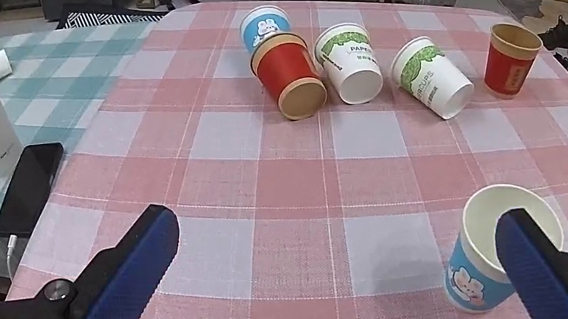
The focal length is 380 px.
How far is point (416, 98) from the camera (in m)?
0.48
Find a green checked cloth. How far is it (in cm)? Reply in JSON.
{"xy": [58, 108], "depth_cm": 55.3}
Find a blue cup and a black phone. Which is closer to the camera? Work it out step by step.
Blue cup: at (268, 21), depth ≈ 48.9 cm
Black phone: at (30, 186), depth ≈ 39.5 cm
Comparison: 39.5 < 48.9
Answer: black phone
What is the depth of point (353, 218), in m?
0.32
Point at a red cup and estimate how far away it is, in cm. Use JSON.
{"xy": [513, 49], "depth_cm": 43.5}
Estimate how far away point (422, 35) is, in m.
0.63
